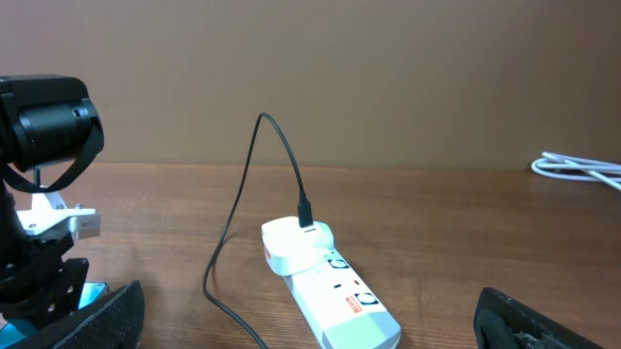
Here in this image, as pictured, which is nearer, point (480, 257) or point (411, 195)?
point (480, 257)

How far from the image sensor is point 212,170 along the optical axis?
646 mm

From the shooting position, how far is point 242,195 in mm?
550

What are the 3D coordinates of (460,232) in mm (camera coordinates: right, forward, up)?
(194, 444, -76)

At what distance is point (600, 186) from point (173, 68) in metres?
0.74

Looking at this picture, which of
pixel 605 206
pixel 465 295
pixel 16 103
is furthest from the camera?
pixel 605 206

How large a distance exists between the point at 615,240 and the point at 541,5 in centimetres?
34.3

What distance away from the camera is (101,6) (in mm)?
571

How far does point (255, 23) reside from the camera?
0.56m

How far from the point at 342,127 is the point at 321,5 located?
0.20 meters

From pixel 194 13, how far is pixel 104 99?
0.25 meters

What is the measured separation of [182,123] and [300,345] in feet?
1.60

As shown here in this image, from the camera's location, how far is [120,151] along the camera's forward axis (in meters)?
0.69

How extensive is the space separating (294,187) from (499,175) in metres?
0.36

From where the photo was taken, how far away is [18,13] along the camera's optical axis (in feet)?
1.94

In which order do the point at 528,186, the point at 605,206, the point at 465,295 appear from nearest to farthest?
the point at 465,295
the point at 605,206
the point at 528,186

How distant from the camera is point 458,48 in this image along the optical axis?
0.54m

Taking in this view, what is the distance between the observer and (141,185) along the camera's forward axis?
0.60m

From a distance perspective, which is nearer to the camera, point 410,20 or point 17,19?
point 410,20

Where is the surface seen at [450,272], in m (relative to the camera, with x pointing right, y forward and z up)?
(0.154, 0.378, -0.108)

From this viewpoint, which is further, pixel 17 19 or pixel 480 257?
pixel 17 19

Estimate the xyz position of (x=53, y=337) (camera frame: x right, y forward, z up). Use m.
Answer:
(-0.048, 0.064, -0.031)

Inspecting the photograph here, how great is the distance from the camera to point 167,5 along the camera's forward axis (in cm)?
56.0
